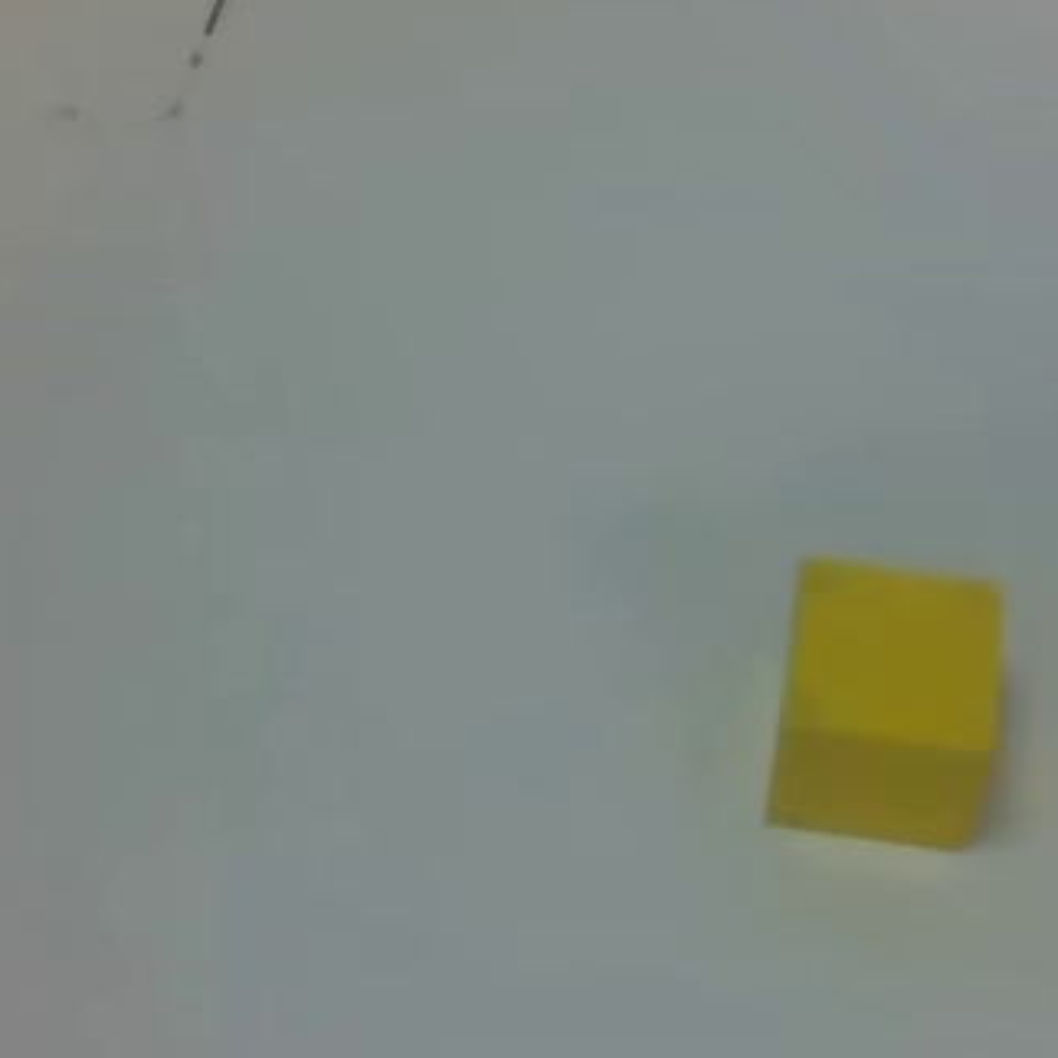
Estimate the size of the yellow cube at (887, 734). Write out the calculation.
Physical span ≈ 5.3 cm
Edge pixels: (874, 836), (909, 573)
Span in pixels = √((909 - 874)² + (836 - 573)²) = 265 px
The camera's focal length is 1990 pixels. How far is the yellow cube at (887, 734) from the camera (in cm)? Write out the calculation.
Depth = focal length · physical span / span in pixels = 1990 · 5.3 / 265 = 39.8 cm
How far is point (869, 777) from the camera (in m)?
0.39
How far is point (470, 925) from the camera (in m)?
0.39
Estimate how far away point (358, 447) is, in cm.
46.3
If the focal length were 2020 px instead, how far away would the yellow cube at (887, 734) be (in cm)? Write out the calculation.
Depth = focal length · physical span / span in pixels = 2020 · 5.3 / 265 = 40.4 cm
